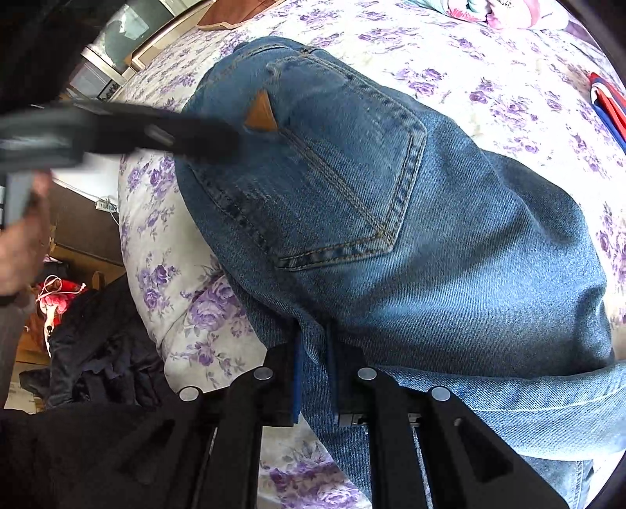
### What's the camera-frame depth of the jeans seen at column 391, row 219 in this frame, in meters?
0.095 m.

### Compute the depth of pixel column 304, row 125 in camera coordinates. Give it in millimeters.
98 mm.

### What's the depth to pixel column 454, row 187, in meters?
0.087 m.

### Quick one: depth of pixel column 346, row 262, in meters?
0.105 m.

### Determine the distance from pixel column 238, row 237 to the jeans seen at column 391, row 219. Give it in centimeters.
7.6 cm.

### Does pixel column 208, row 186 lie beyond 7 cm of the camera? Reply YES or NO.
YES.

